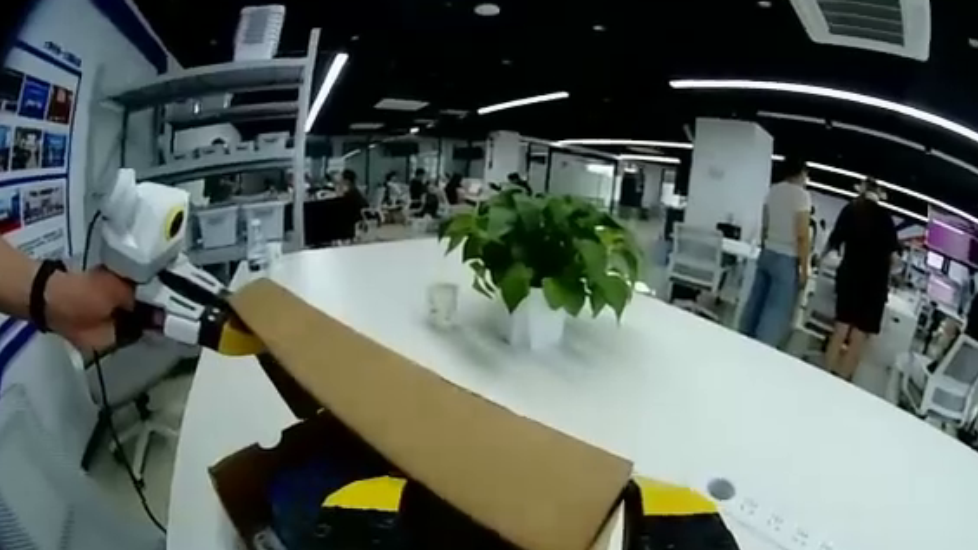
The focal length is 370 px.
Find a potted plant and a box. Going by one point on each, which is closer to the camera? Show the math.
Potted plant: at (552, 254), depth ≈ 59.3 cm
Box: at (524, 486), depth ≈ 10.0 cm
Depths: 10.0 < 59.3
Closer to the camera: box
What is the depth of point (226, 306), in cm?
22.9
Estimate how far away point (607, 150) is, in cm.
551.0
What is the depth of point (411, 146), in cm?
573.1
